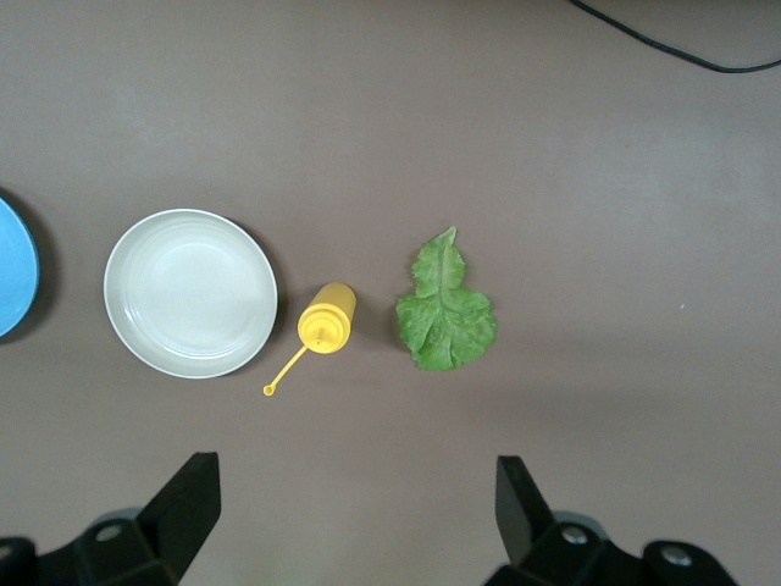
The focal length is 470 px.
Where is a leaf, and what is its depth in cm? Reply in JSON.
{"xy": [446, 320], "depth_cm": 56.1}
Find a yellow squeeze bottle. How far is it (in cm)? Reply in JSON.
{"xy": [326, 320], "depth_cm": 42.1}
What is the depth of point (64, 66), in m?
0.52
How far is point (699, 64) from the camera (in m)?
0.53
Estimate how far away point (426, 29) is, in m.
0.52
